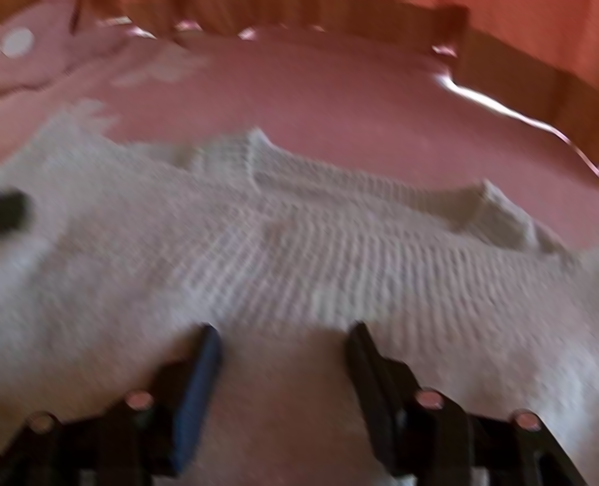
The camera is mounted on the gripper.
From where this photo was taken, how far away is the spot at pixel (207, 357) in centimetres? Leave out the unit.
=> 9.7
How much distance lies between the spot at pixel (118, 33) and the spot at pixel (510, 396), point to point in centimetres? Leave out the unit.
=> 55.8
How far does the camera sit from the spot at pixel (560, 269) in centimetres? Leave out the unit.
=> 14.7
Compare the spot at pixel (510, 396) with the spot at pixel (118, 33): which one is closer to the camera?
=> spot at pixel (510, 396)
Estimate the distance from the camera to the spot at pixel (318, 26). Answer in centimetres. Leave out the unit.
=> 34.1
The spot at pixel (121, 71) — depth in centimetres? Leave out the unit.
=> 33.7
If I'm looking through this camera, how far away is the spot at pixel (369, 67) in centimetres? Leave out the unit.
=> 33.7
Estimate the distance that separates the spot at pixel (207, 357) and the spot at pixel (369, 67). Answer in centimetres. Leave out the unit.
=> 34.6
